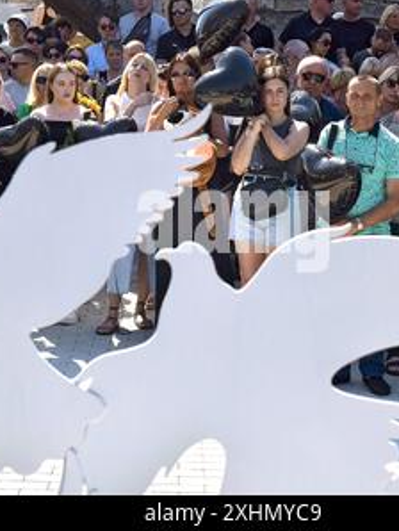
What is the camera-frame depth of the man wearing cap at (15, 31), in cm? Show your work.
Edges: (16, 14), (15, 48)
Actual span across the view ≈ 31.9 cm
Span in the image = √((16 − 15)² + (48 − 14)²) = 34 px
Focal length ≈ 1030 px
Depth = focal length × actual span / span in the image = 1030 × 31.9 / 34 = 966.4 cm
